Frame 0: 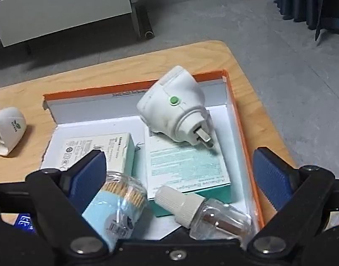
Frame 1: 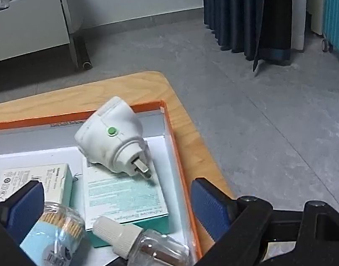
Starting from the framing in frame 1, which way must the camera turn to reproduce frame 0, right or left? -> Left.
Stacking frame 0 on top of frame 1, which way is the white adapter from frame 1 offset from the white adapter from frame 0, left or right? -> Left.
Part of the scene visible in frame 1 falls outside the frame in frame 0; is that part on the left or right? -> Right.
